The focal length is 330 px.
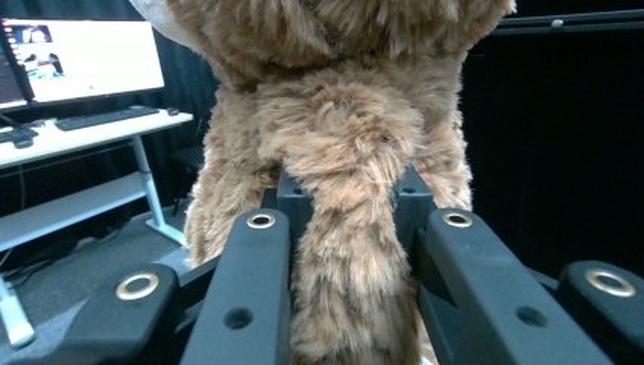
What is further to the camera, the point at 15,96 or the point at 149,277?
the point at 15,96

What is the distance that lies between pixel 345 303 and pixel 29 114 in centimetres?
205.9

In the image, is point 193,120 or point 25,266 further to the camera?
point 193,120

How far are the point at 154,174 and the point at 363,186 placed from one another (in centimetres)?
236.6

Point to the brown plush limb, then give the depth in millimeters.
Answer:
[350,257], 78 millimeters

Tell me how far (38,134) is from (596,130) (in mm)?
1974

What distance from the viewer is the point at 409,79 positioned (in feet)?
0.325

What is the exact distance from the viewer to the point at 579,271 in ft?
0.199

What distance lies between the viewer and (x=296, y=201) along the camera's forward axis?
0.268 feet

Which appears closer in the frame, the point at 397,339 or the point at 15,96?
the point at 397,339

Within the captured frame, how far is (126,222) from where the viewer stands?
7.115ft

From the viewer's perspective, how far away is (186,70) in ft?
7.324

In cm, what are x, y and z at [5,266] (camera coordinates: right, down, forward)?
(-162.1, 42.9, 167.7)

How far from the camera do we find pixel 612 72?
0.751 m

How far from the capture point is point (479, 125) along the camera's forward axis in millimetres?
980

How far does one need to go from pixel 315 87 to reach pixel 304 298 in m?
0.057

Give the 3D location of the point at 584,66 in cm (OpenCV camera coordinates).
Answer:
(62.3, -27.8, 77.8)

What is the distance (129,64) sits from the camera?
5.964 ft
